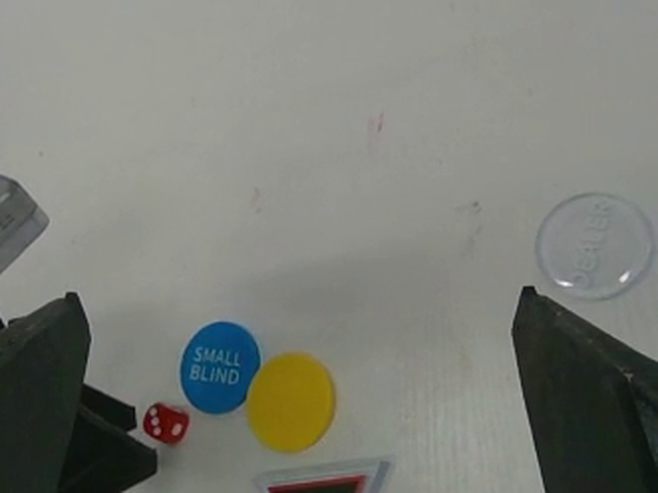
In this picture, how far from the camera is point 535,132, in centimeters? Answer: 38.7 cm
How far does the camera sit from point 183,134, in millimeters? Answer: 501 mm
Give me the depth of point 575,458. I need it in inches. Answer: 4.5 in
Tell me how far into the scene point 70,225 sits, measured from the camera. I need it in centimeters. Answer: 52.5 cm
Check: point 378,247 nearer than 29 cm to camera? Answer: no
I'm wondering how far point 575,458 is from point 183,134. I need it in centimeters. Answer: 42.0 cm
